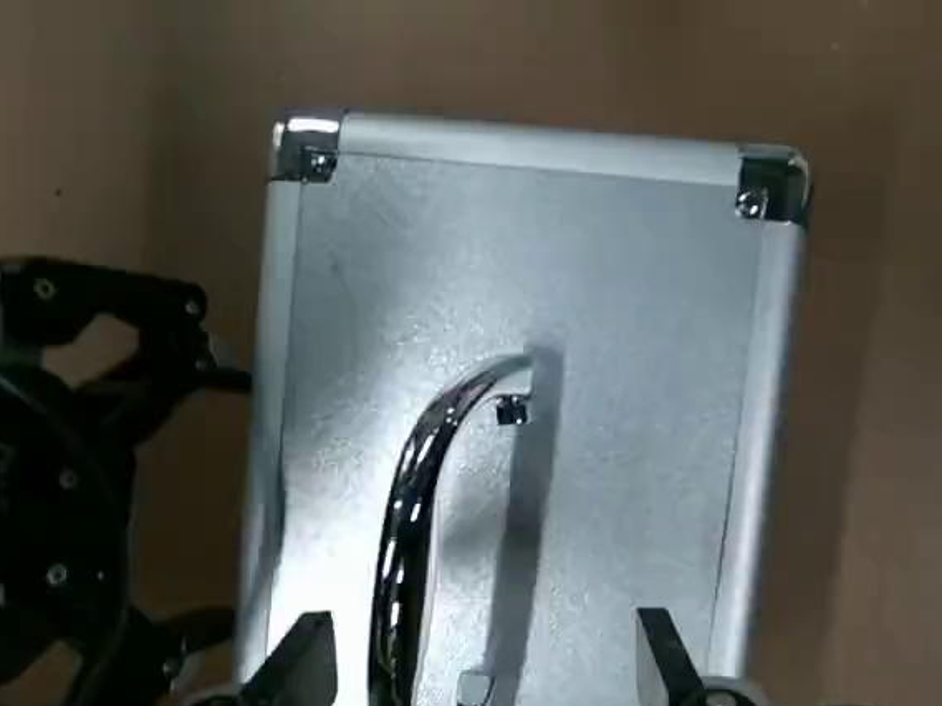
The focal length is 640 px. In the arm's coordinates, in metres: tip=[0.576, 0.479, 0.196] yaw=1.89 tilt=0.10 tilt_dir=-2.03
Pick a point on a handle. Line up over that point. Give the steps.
Handle: pixel (427, 547)
Spot straight below the gripper: (507, 573)
Gap right in the picture ≈ -0.017 m
Gap up in the picture ≈ 0.017 m
Picture right, in the arm's axes = (cos(yaw), sin(yaw)) = (cos(1.89), sin(1.89)) = (-0.314, 0.949)
Picture up, in the arm's axes = (-sin(yaw), cos(yaw)) = (-0.949, -0.314)
Move = gap right × picture right + gap up × picture up = -0.017 × (-0.314, 0.949) + 0.017 × (-0.949, -0.314) = (-0.011, -0.021) m
Target = tip + move = (0.576, 0.479) + (-0.011, -0.021) = (0.565, 0.458) m
Length of the move = √((-0.011)² + (-0.021)²) = 0.024 m
Lined up before moving (within 0.02 m)? 0.024 ≥ 0.02, so no
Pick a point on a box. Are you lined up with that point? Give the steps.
Box: pixel (523, 332)
Spot straight below the gripper: (507, 573)
Gap right in the picture ≈ 0.006 m
Gap up in the picture ≈ 0.074 m
Picture right, in the arm's axes = (cos(yaw), sin(yaw)) = (cos(1.89), sin(1.89)) = (-0.314, 0.949)
Picture up, in the arm's axes = (-sin(yaw), cos(yaw)) = (-0.949, -0.314)
Move = gap right × picture right + gap up × picture up = 0.006 × (-0.314, 0.949) + 0.074 × (-0.949, -0.314) = (-0.072, -0.018) m
Target = tip + move = (0.576, 0.479) + (-0.072, -0.018) = (0.504, 0.461) m
Length of the move = √((-0.072)² + (-0.018)²) = 0.074 m
Lined up (within 0.02 m)? 0.074 ≥ 0.02, so no
